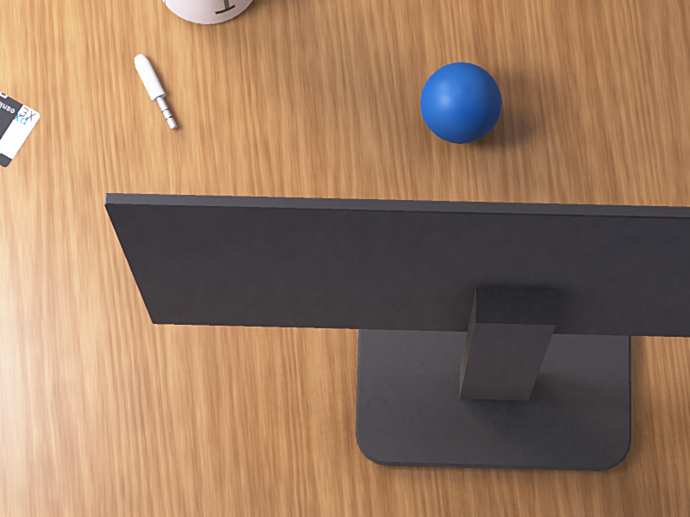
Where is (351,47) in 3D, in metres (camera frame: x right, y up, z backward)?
(0.005, 0.177, -1.887)

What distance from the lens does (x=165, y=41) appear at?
189.0 centimetres

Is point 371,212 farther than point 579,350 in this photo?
No

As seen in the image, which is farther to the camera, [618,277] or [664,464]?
[664,464]

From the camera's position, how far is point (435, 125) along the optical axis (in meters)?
1.822

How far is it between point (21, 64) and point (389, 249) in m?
0.545

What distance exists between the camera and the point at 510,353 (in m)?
1.631

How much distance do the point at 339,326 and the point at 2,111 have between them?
1.261 ft

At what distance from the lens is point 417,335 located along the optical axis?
1.814m

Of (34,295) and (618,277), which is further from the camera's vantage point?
(34,295)

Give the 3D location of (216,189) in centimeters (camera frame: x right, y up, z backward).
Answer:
(-10.6, 5.7, -185.7)

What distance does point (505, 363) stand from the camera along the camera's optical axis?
1664 mm

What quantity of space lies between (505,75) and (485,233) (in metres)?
0.489

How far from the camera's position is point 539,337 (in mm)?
1577

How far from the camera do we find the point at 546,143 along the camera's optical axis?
73.40 inches

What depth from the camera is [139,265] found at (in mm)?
1518

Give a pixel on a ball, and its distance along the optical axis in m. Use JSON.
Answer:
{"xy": [461, 102], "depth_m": 1.805}

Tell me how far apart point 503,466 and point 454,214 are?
46.1cm
